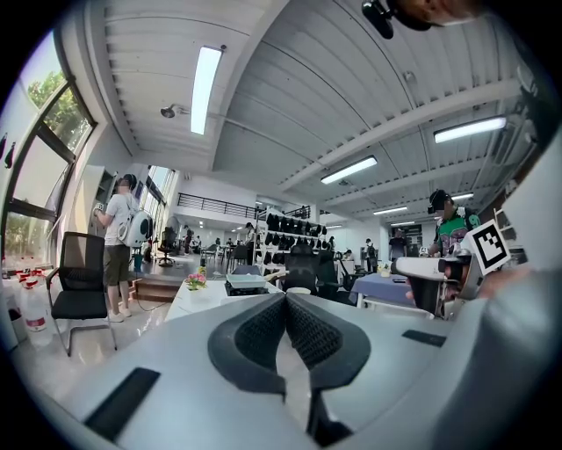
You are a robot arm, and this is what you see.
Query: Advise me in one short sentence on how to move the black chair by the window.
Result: Hold it firmly by the backrest or frame and lift it slightly so its metal legs don't scrape the floor.
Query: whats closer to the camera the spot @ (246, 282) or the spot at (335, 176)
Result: spot @ (246, 282)
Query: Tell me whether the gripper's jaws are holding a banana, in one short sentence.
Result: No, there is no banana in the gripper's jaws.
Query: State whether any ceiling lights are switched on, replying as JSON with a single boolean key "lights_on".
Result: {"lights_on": true}
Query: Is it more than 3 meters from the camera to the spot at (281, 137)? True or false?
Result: False.
